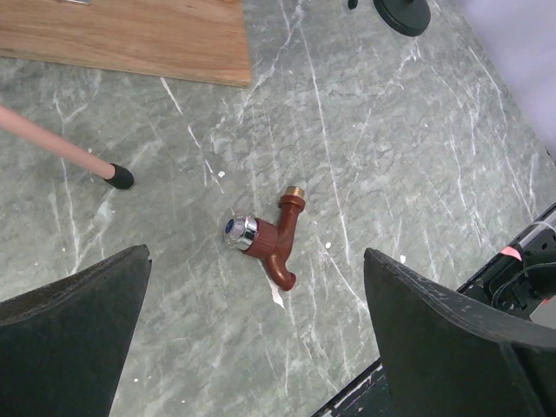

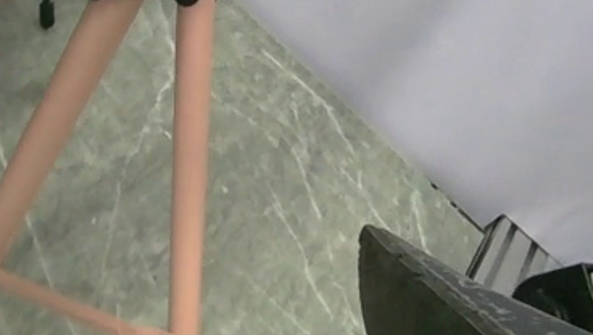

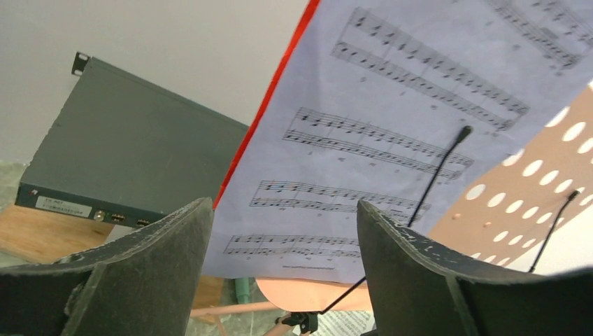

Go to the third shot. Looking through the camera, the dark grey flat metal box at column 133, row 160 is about 0.402 m away.
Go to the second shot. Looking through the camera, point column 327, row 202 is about 0.659 m away.
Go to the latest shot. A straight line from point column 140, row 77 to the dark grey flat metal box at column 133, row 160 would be 0.215 m long.
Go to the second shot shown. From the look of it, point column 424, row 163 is 0.855 m from the camera.
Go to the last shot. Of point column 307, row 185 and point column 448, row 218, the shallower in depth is point column 307, row 185.
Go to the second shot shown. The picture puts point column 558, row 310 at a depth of 0.510 m.
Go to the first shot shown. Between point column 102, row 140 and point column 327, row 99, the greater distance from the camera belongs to point column 327, row 99.
